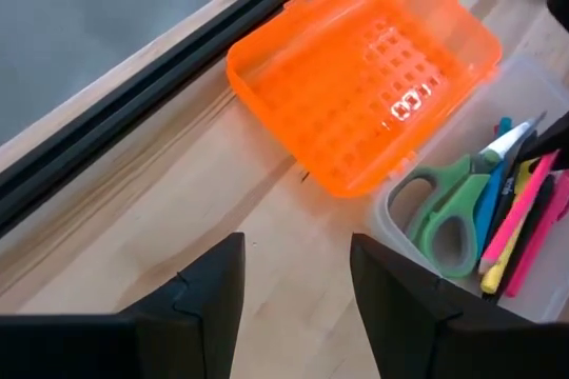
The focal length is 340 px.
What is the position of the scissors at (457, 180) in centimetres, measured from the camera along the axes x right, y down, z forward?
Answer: (13.5, -0.9, 24.7)
